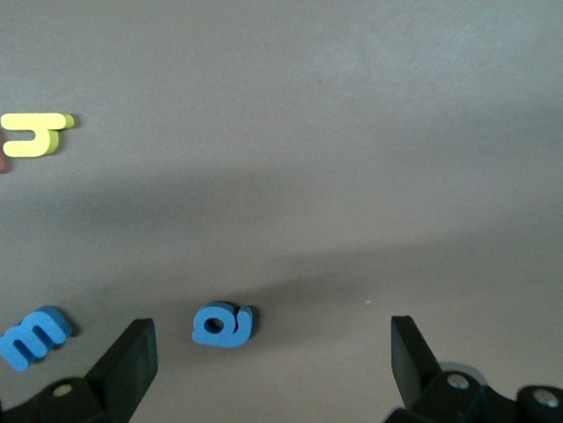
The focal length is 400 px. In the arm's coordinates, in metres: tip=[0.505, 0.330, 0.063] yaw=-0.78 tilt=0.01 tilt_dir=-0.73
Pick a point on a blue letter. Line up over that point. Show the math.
Blue letter: at (217, 326)
Where the gripper would land: (279, 266)
Gap right in the picture ≈ -0.038 m
Gap up in the picture ≈ -0.034 m
Picture right, in the arm's axes = (cos(yaw), sin(yaw)) = (cos(-0.78), sin(-0.78)) = (0.711, -0.703)
Picture up, in the arm's axes = (-sin(yaw), cos(yaw)) = (0.703, 0.711)
Move = gap right × picture right + gap up × picture up = -0.038 × (0.711, -0.703) + (-0.034) × (0.703, 0.711) = (-0.051, 0.003) m
New position = tip + move = (0.505, 0.330) + (-0.051, 0.003) = (0.454, 0.333) m
Length of the move = √((-0.051)² + 0.003²) = 0.051 m
Lined up already (within 0.02 m)? 0.051 ≥ 0.02, so no
